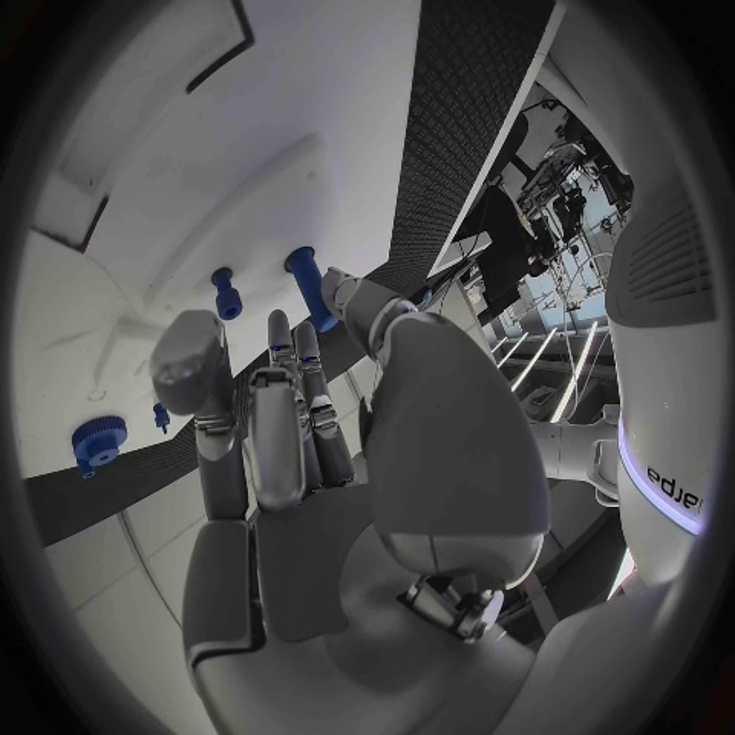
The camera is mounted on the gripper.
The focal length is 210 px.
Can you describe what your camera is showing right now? A grey robotic hand reaches toward a white table holding several blue plastic parts, with part of a white robot arm and lit strips off to the right.
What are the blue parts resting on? A white tabletop.
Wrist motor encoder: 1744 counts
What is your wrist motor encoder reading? My wrist motor encoder reads 1744 counts.
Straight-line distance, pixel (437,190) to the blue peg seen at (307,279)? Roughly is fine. 15 centimetres.
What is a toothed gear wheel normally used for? It is used to pass turning motion from one part of a machine to another.
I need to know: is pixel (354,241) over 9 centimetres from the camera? Yes.
